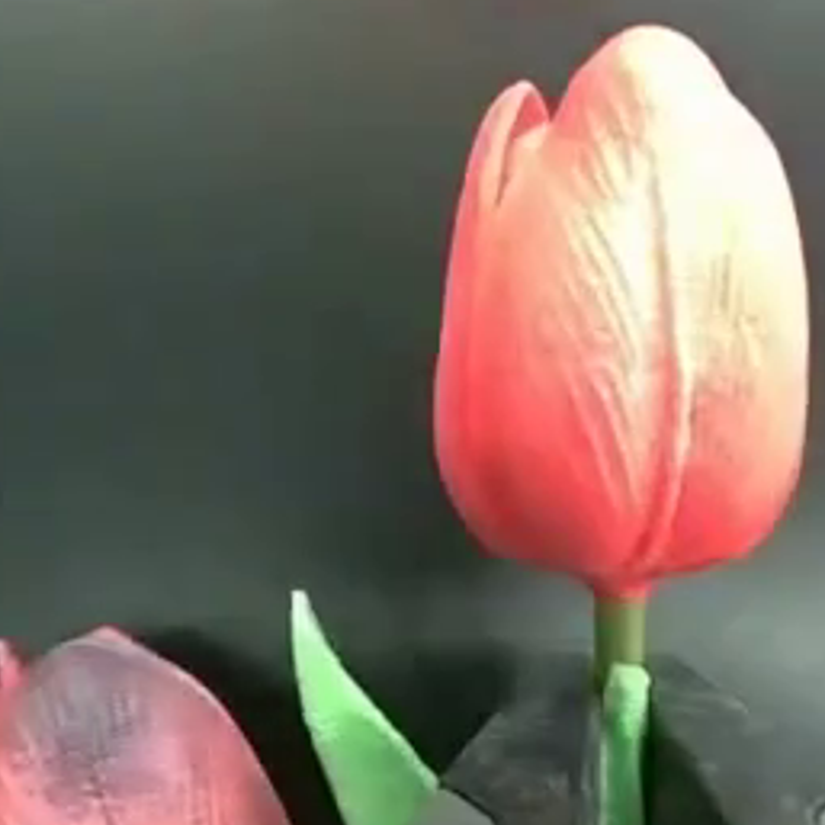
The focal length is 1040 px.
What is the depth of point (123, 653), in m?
0.112
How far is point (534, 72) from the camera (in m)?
0.143
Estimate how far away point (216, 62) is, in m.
0.139
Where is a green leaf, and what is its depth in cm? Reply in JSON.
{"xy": [377, 775], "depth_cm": 11.8}
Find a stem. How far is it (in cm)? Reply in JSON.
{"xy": [621, 611], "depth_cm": 9.9}
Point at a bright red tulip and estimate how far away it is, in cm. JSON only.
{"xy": [627, 284], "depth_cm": 8.7}
